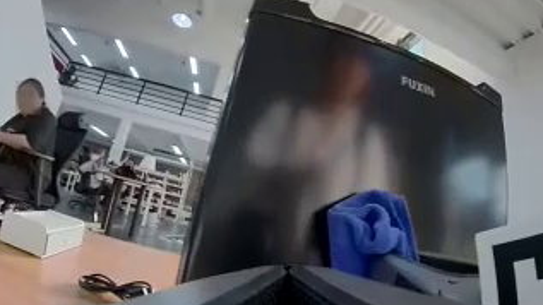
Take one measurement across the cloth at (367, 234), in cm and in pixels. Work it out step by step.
True span ~ 8.5 cm
Opposite edges: (316, 246), (412, 225)
Span in pixels = sqrt((412 - 316)**2 + (246 - 225)**2) = 98 px
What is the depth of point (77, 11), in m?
4.665
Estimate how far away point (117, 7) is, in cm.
490.2
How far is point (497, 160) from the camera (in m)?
0.314
